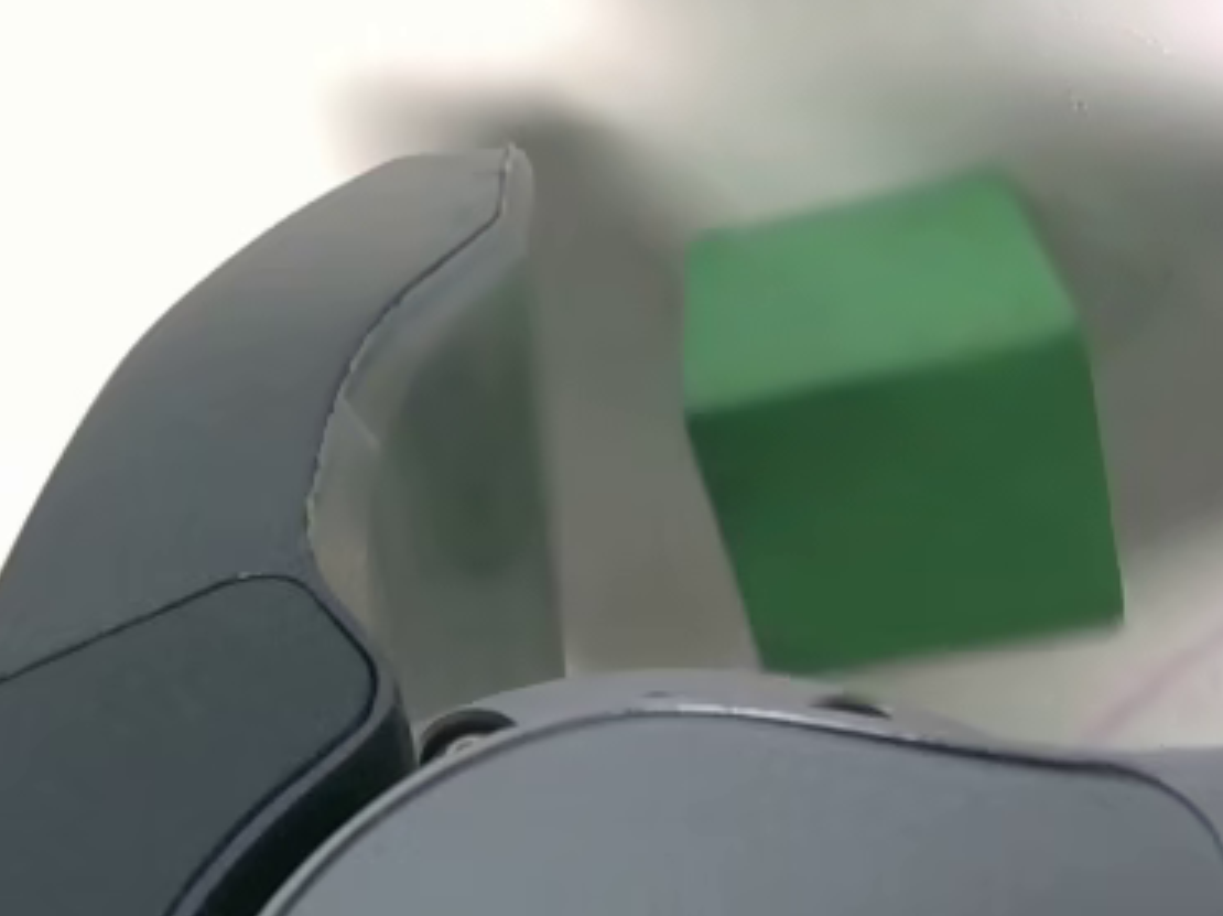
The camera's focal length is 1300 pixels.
The green cube is roughly 0.04 m across.
The depth of the green cube is 0.13 m.
